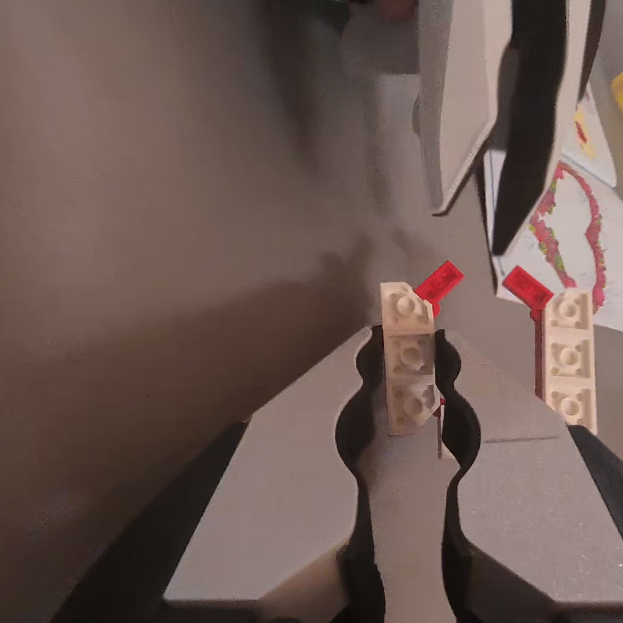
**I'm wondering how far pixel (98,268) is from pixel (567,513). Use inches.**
Just about 5.0 inches.

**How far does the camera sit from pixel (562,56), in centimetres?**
I'd estimate 15.0 centimetres.

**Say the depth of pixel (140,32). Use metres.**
Roughly 0.178 metres.

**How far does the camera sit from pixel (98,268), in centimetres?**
Approximately 14.2 centimetres.

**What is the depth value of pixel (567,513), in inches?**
2.6 inches, roughly.

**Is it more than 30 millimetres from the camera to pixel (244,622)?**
yes

